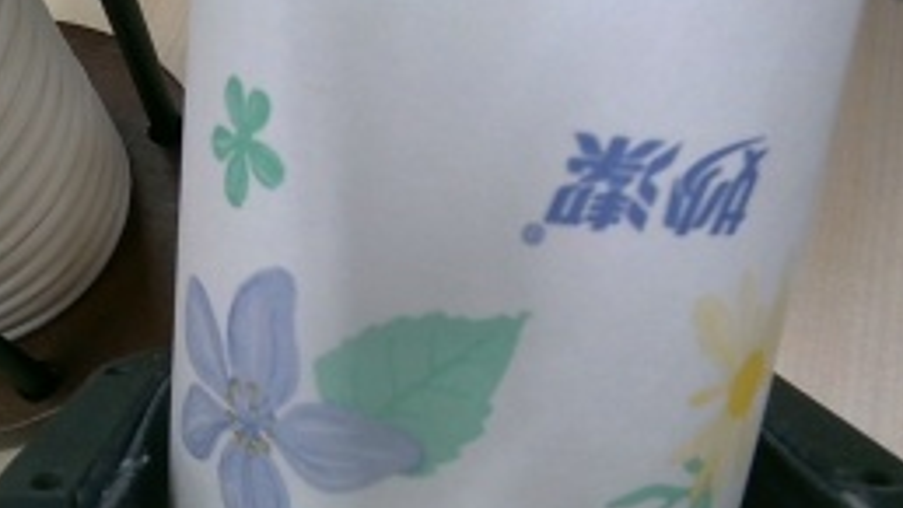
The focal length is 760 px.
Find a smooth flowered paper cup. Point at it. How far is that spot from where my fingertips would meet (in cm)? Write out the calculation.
Where the fingertips would meet: at (415, 397), depth ≈ 11.4 cm
Smooth flowered paper cup: at (449, 331), depth ≈ 4.8 cm
Forward = object depth - fingertip depth = 4.8 - 11.4 = -6.6 cm
Right of the fingertips ≈ -0.3 cm
Down from the fingertips ≈ -0.8 cm
Distance = √(forward² + right² + down²) = √((-6.6)² + (-0.3)² + (-0.8)²) = 6.7 cm
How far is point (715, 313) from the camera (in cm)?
4.9
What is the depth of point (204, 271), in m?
0.057
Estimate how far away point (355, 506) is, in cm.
5.3
